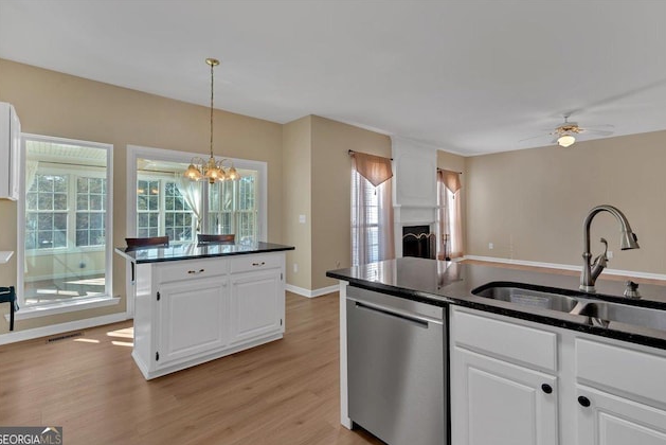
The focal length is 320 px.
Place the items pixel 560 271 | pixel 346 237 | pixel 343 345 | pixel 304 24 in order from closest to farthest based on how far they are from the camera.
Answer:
pixel 343 345 → pixel 304 24 → pixel 346 237 → pixel 560 271

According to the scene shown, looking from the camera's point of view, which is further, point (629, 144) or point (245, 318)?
point (629, 144)

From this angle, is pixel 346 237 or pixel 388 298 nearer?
pixel 388 298

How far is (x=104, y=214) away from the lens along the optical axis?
3684 mm

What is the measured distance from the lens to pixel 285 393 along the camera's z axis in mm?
2213

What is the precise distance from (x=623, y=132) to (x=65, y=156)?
8.63 meters

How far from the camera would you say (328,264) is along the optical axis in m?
5.06

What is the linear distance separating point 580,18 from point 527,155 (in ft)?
17.6

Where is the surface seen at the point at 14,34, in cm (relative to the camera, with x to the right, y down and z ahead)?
(-272, -160, 273)

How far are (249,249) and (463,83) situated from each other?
10.1 feet

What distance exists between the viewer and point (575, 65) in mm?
3241

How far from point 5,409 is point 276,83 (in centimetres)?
354

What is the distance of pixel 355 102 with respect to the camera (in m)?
4.34

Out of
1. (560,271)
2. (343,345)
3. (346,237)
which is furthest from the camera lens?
(560,271)

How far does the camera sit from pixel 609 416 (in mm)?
1004

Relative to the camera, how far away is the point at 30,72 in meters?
3.25

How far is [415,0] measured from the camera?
2.28 m

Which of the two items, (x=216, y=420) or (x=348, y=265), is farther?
(x=348, y=265)

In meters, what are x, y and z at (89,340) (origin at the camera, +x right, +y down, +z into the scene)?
(-2.39, 1.16, 3.14)

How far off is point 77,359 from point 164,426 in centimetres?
146

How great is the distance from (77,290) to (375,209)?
14.3 feet

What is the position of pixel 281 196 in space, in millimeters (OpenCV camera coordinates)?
(-863, -430, 5311)

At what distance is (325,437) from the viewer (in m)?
1.78
